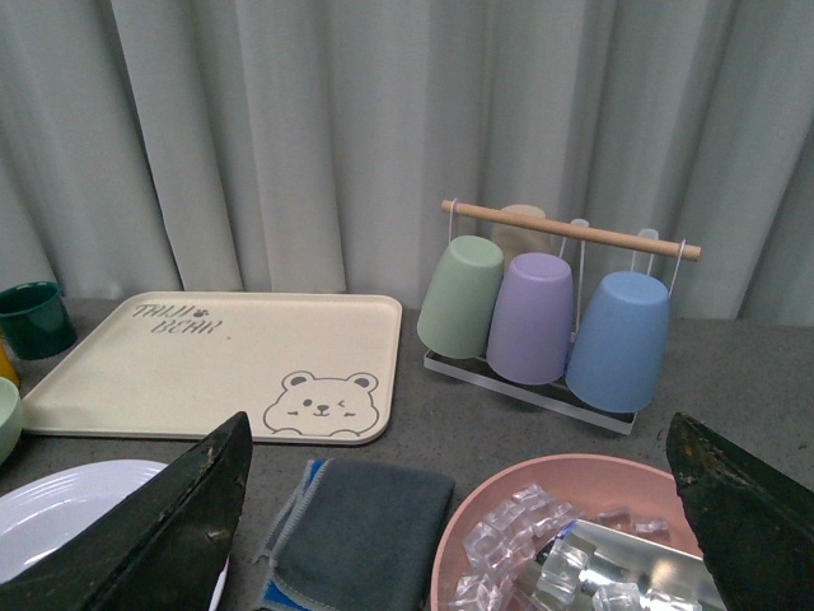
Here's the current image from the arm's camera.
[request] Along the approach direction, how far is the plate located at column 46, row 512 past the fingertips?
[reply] 18.2 centimeters
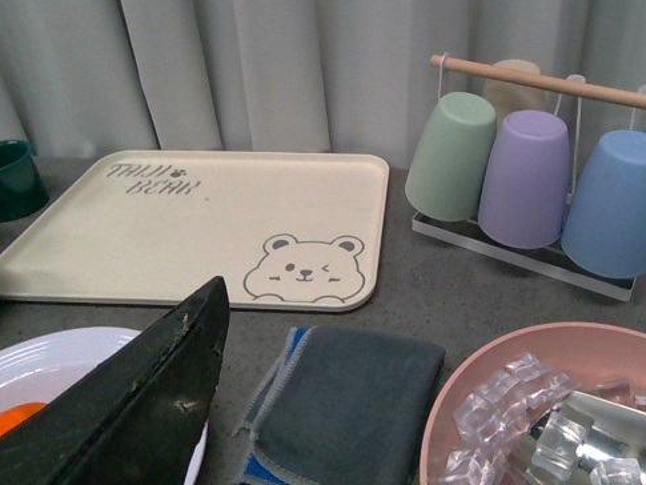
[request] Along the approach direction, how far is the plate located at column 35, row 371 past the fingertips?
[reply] 19.0 centimeters
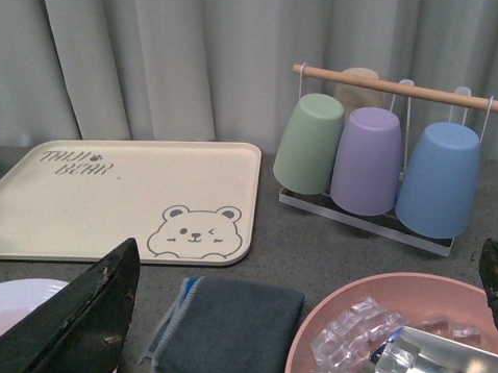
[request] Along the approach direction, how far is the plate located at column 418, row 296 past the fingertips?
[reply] 15.7 centimeters
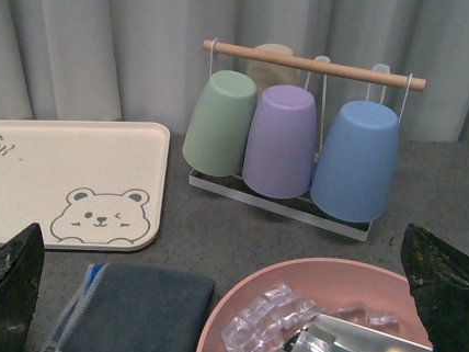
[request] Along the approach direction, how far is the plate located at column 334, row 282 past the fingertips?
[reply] 16.0 centimeters
